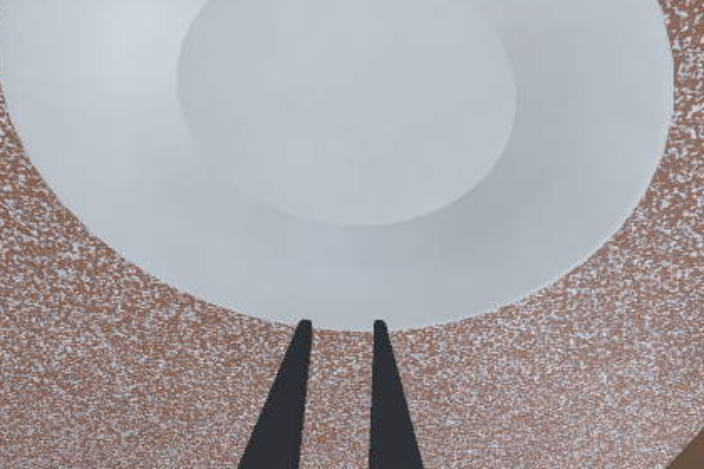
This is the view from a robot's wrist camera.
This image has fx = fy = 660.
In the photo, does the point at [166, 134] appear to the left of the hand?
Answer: Yes
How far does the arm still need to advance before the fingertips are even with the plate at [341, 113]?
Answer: 0.077 m
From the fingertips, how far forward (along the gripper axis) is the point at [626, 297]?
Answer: 0.079 m
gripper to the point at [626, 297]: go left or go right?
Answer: Right
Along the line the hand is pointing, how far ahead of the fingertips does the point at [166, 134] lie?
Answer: 0.075 m
